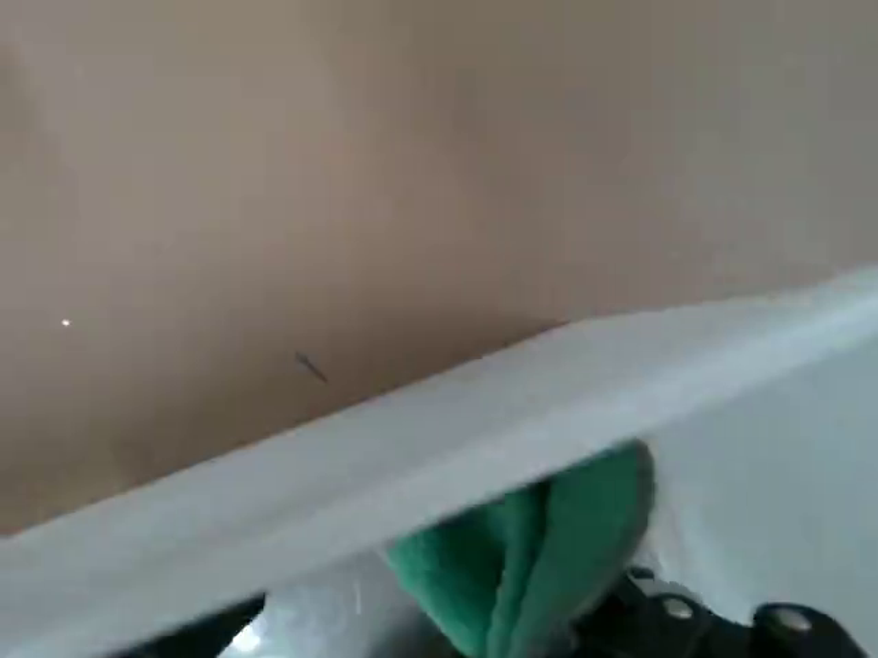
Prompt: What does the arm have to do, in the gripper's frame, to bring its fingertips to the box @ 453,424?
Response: 11 millimetres right, 43 millimetres up and 51 millimetres back in the hand's frame.

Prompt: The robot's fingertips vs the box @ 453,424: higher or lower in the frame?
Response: The robot's fingertips are lower in the frame.

